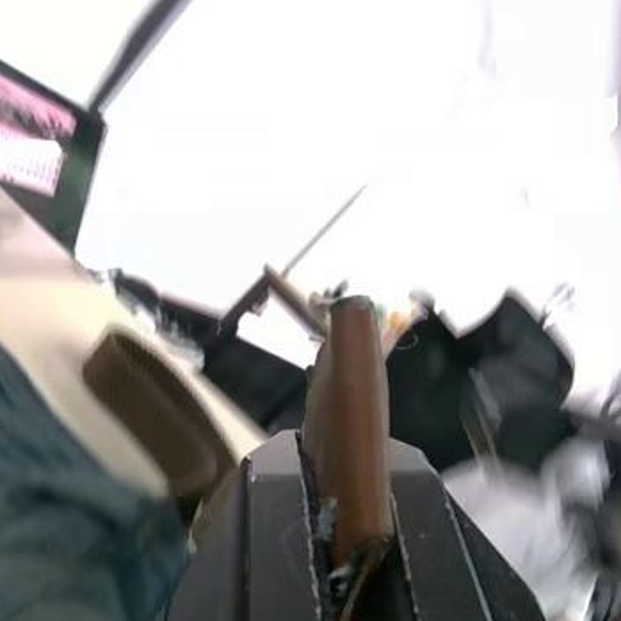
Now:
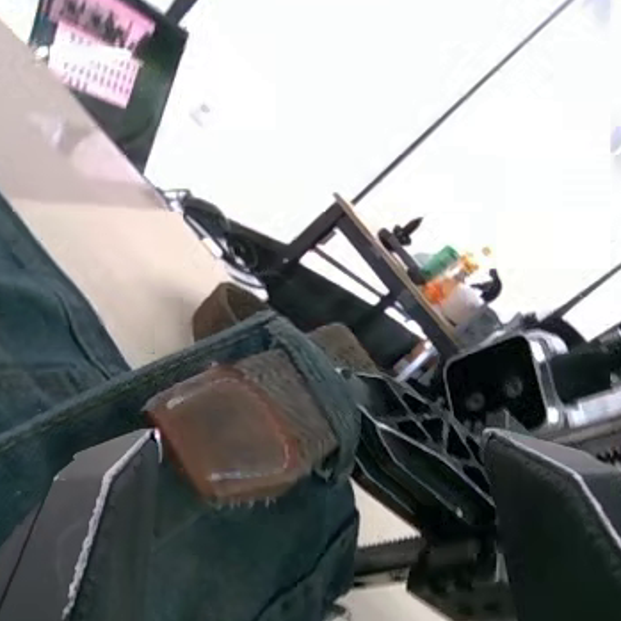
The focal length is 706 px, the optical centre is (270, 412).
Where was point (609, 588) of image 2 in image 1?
on the gripper
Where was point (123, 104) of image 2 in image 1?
[50, 193]
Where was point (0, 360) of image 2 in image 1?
out of view
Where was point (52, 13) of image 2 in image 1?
out of view
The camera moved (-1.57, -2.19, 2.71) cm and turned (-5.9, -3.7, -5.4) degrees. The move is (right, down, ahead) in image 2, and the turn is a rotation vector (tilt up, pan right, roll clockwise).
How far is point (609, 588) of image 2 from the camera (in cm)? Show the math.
Match in image 1: it moves with the camera, so can't triangulate
Depth by eye ≈ 6.6 cm
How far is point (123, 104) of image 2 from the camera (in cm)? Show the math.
Match in image 1: (50, 193)
Lens distortion: small
Corrected for the turn = (50, 193) rotated by (5.9, 3.7, 5.4) degrees = (117, 97)
Parallax in y = 97 − 104 = -7 px, too small to triangulate
Depth by eye ≈ 98.3 cm
